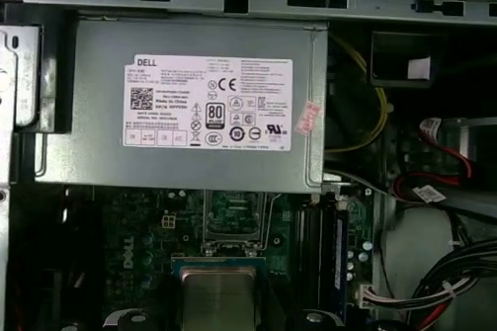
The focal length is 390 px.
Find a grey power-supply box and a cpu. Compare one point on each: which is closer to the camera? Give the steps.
Grey power-supply box: pixel (197, 110), depth ≈ 18.0 cm
Cpu: pixel (217, 306), depth ≈ 14.9 cm
Compare the depths: 14.9 < 18.0
Closer: cpu
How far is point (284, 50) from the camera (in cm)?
18.1
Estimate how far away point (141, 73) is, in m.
0.180
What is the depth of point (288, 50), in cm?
18.1
